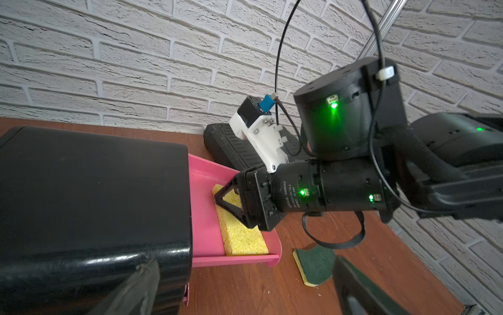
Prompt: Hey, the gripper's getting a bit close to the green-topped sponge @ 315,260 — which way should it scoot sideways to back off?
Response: left

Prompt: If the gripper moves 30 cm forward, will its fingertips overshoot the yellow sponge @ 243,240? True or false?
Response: true

